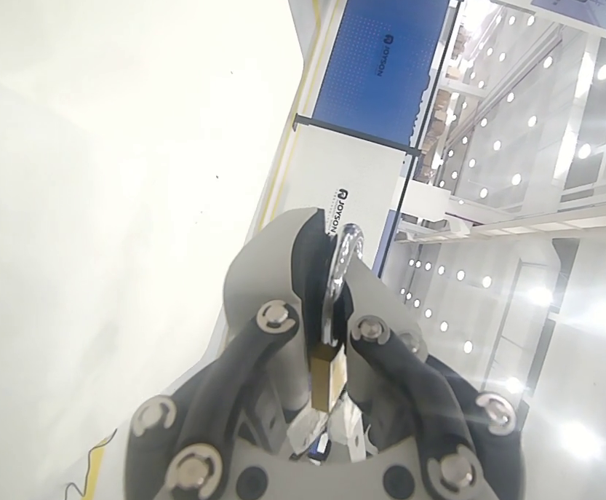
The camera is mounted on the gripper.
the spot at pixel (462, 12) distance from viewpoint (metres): 2.97
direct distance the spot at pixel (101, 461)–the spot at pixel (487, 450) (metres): 2.14
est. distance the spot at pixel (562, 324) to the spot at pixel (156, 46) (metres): 4.73
